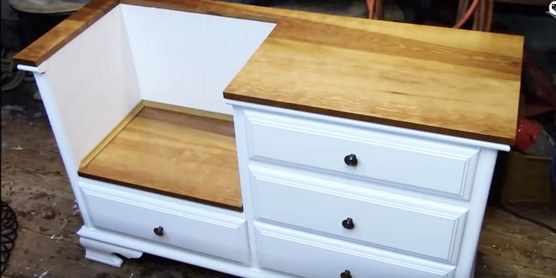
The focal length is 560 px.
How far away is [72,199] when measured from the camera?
179 cm

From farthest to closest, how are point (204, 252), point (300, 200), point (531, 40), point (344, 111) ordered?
point (531, 40)
point (204, 252)
point (300, 200)
point (344, 111)

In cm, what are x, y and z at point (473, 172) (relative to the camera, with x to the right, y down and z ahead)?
(35, 6, 99)

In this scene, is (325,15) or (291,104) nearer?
(291,104)

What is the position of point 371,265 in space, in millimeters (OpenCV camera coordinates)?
(207, 280, 1239)

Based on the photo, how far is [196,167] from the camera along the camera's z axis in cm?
137

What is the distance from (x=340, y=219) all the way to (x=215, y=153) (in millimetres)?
398

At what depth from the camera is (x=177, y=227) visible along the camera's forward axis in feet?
4.51

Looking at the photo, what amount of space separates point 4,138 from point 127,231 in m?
0.92

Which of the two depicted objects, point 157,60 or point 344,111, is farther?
point 157,60

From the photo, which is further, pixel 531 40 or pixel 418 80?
pixel 531 40

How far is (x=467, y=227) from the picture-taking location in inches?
42.7

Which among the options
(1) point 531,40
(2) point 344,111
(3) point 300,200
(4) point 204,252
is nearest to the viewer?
(2) point 344,111

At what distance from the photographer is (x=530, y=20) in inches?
67.5

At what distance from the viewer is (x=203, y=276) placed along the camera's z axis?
151 cm

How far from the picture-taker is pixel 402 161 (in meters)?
1.03

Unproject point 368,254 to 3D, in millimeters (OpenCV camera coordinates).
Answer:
(196, 251, 1222)

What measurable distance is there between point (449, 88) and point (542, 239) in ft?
2.54

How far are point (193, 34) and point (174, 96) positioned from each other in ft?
0.70

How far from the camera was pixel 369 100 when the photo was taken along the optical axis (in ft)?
3.35

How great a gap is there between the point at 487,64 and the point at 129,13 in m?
0.90

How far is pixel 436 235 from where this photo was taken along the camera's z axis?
1114 mm

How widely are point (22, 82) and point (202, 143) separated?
50.4 inches
